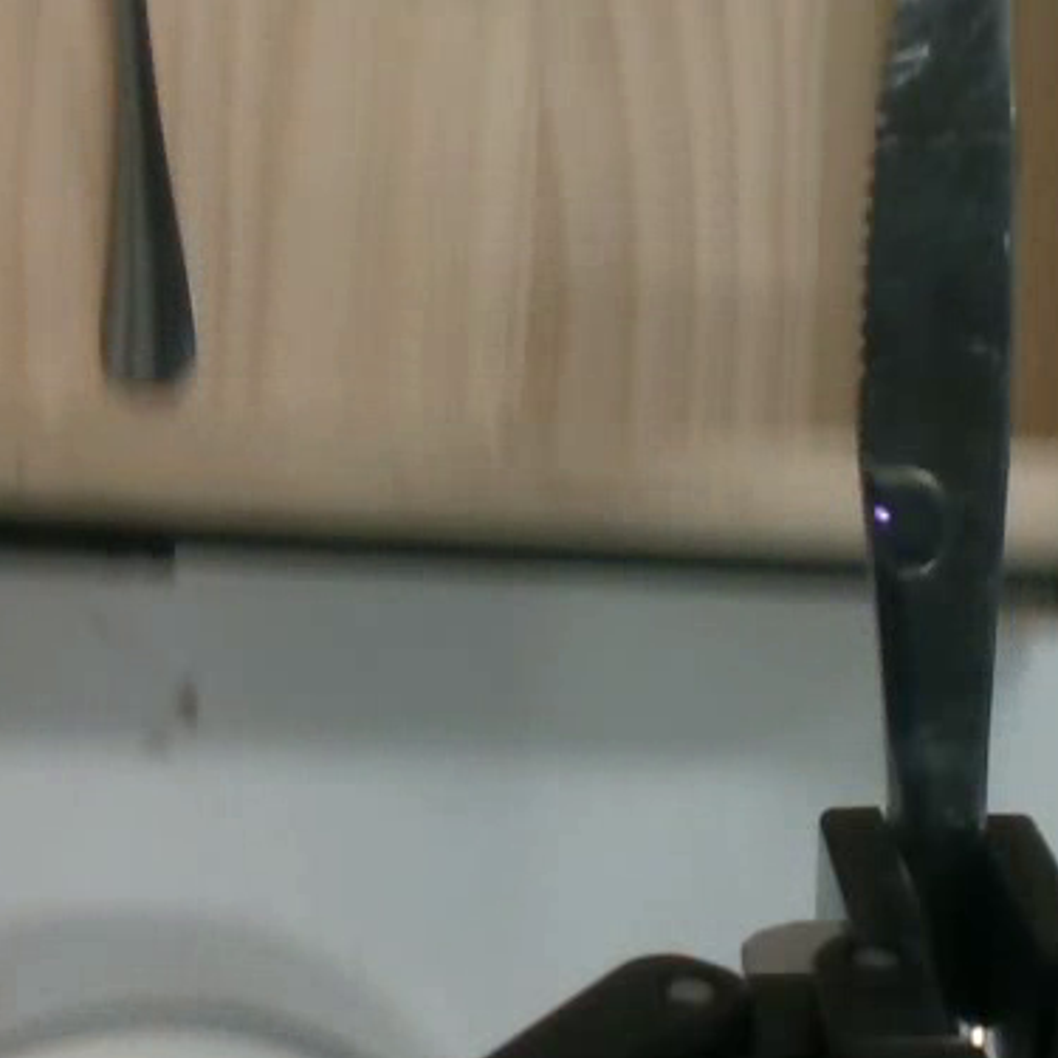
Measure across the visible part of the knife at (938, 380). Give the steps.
Real size ≈ 1.4 cm
Endpoints: (862, 378), (1009, 382)
Apparent size = sqrt((1009 - 862)^2 + (382 - 378)^2) = 147 px
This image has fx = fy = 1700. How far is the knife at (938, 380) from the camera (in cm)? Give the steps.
Depth = focal length * real size / apparent size = 1700 * 1.4 / 147 = 16.2 cm
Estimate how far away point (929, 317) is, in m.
0.163
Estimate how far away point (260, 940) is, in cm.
39.8
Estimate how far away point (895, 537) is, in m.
0.166
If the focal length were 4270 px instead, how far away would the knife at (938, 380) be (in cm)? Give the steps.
Depth = focal length * real size / apparent size = 4270 * 1.4 / 147 = 40.7 cm
